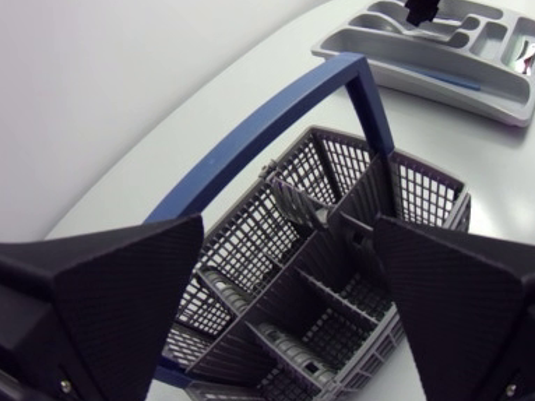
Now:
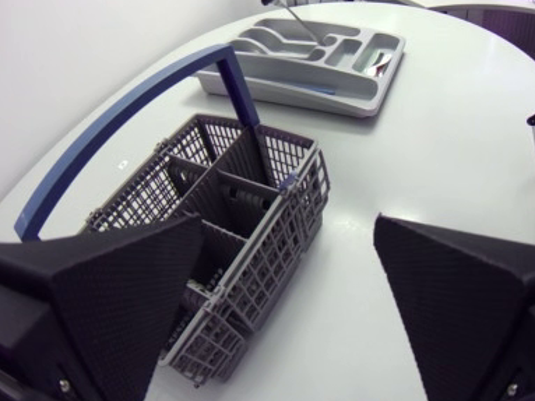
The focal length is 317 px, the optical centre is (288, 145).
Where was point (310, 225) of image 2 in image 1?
hidden
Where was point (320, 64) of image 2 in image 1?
[464, 53]
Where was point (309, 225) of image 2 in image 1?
hidden
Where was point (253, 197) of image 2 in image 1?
hidden
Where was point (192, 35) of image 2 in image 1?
[311, 5]
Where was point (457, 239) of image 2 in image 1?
on the gripper
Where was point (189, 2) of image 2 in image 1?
out of view
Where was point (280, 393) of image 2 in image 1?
out of view
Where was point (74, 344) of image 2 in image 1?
on the gripper
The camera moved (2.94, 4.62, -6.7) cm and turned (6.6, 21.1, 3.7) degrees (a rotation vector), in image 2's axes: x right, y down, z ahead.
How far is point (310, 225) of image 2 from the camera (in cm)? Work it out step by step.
In image 1: hidden, so can't triangulate
Depth by eye ≈ 29.7 cm
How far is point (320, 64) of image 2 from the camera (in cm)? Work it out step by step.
In image 1: (464, 53)
Lens distortion: too large to triangulate
Depth by eye ≈ 53.0 cm
